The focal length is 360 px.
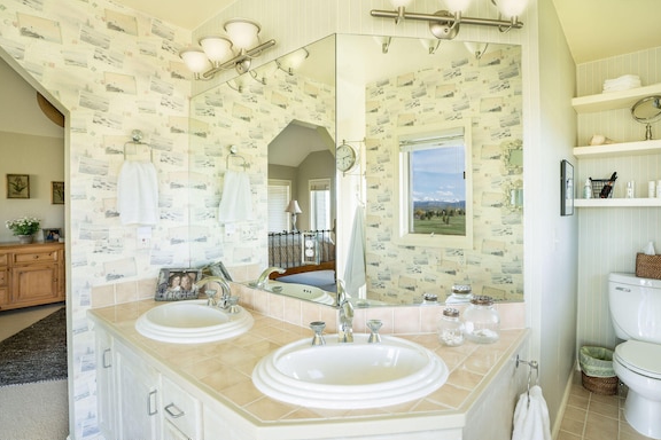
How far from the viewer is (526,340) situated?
1.55 meters

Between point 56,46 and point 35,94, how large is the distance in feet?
13.0

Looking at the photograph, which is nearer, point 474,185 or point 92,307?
point 474,185

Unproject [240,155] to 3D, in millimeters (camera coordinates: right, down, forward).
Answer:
(-522, -378, 2102)

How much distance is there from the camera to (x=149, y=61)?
2.21 meters

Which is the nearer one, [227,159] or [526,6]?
[526,6]

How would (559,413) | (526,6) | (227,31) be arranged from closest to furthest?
(526,6)
(227,31)
(559,413)

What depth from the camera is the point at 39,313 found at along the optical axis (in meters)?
4.94

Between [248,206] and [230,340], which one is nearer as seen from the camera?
[230,340]

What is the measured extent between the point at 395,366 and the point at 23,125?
6236 mm

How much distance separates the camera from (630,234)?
267cm

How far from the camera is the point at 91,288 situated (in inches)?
78.4

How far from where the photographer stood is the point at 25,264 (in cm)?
488

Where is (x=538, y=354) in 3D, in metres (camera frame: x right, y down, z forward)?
(0.98, 0.63, 1.62)

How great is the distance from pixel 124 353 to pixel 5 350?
122 inches

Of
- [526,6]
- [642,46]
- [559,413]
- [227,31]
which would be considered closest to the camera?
[526,6]

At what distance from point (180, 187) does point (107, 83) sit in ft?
2.25

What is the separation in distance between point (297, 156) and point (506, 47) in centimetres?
109

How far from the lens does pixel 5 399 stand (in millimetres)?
2646

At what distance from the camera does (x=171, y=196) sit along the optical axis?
2.30 m

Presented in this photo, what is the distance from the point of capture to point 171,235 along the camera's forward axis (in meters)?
2.30

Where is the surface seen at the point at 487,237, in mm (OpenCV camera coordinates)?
(724, 82, 1610)

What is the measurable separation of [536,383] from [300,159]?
1573 mm
